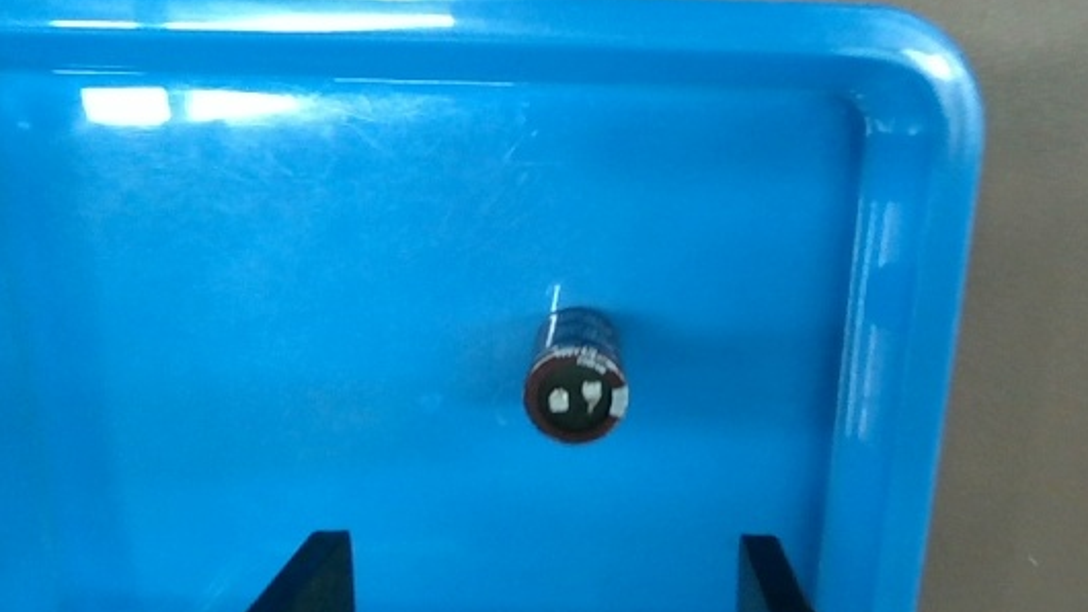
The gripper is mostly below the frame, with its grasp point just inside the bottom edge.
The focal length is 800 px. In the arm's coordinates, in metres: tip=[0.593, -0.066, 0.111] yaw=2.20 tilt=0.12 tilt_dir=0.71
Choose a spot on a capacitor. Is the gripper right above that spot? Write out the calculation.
Capacitor: pixel (575, 389)
Spot straight below the gripper: (555, 452)
Error right in the image ≈ 0.006 m
Error up in the image ≈ 0.020 m
Image right, in the arm's axes = (cos(yaw), sin(yaw)) = (cos(2.20), sin(2.20)) = (-0.589, 0.808)
Image up, in the arm's axes = (-sin(yaw), cos(yaw)) = (-0.808, -0.589)
Move = error right * image right + error up * image up = 0.006 * (-0.589, 0.808) + 0.020 * (-0.808, -0.589) = (-0.020, -0.007) m
New position = tip + move = (0.593, -0.066) + (-0.020, -0.007) = (0.573, -0.073) m
Length of the move = sqrt((-0.020)^2 + (-0.007)^2) = 0.021 m
Lined up (within 0.02 m)? 0.021 >= 0.02, so no
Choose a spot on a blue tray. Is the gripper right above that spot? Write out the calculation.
Blue tray: pixel (261, 235)
Spot straight below the gripper: (555, 452)
Error right in the image ≈ -0.098 m
Error up in the image ≈ 0.060 m
Image right, in the arm's axes = (cos(yaw), sin(yaw)) = (cos(2.20), sin(2.20)) = (-0.589, 0.808)
Image up, in the arm's axes = (-sin(yaw), cos(yaw)) = (-0.808, -0.589)
Move = error right * image right + error up * image up = -0.098 * (-0.589, 0.808) + 0.060 * (-0.808, -0.589) = (0.009, -0.115) m
New position = tip + move = (0.593, -0.066) + (0.009, -0.115) = (0.602, -0.181) m
Length of the move = sqrt(0.009^2 + (-0.115)^2) = 0.115 m
Lined up (within 0.02 m)? 0.115 >= 0.02, so no
